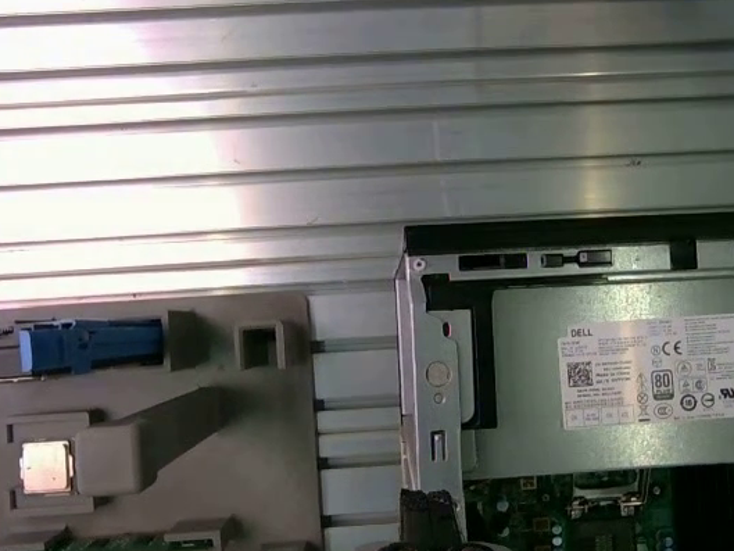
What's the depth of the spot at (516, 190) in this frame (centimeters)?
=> 38.2 centimeters.
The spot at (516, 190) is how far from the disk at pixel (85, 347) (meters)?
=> 0.281 meters.
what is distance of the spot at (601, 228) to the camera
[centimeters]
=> 20.9 centimeters.
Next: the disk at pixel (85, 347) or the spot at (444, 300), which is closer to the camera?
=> The spot at (444, 300).
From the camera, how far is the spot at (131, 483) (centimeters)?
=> 23.2 centimeters.
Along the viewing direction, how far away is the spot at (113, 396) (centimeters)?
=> 37.4 centimeters.
